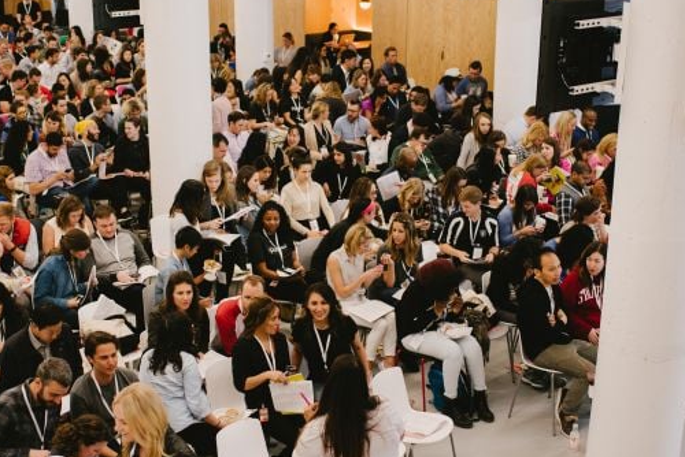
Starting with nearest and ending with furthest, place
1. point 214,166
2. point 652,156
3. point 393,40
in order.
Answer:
point 652,156 < point 214,166 < point 393,40

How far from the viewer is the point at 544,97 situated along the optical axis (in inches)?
298

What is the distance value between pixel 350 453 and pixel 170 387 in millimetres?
1666

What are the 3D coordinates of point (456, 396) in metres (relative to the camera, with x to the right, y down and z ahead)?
(0.82, 1.20, 7.61)

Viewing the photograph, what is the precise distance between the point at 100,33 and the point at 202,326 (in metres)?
14.0

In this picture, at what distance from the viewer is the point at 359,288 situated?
8036 mm

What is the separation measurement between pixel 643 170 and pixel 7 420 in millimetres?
3910

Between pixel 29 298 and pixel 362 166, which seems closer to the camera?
pixel 29 298

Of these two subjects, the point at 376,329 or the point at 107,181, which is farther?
the point at 107,181

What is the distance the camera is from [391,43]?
68.1 feet

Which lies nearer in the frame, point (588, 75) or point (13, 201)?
point (588, 75)

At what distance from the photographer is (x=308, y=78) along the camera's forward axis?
15.8m

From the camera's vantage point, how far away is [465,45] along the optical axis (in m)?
19.1

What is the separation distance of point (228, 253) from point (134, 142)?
2.67 m

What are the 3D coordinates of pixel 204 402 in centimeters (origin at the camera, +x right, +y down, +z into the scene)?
(-82, 104, 632)

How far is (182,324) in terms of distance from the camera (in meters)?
6.20

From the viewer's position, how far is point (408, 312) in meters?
7.65

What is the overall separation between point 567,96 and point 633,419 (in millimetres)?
2270

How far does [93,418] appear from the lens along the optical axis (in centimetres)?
517

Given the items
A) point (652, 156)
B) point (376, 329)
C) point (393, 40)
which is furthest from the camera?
point (393, 40)

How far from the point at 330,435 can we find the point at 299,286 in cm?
369

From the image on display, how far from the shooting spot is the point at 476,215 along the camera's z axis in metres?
8.90

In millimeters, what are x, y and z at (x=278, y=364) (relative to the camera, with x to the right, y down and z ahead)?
(-402, 861, 6710)
